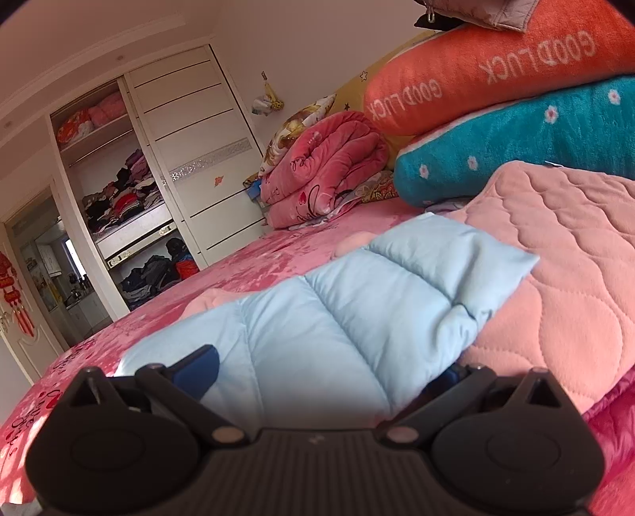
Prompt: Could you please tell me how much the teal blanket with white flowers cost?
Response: Sorry, I can't tell from the photo.

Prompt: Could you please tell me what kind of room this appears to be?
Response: It appears to be a bedroom.

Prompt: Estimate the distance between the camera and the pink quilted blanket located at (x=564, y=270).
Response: 11.3 centimeters

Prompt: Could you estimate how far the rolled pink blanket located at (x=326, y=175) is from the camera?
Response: 98.1 centimeters

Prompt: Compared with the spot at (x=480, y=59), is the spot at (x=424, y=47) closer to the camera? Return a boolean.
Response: false

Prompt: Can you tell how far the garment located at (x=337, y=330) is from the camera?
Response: 12.8 centimeters

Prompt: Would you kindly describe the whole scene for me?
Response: A black two-fingered gripper is at a puffy light blue quilted item, above a bed with a pink patterned cover. Folded pink, orange and teal bedding is piled on the bed. Behind it, a white wardrobe with a sliding panel stands open, showing clothes on its shelves, and a doorway on the left leads to another room.

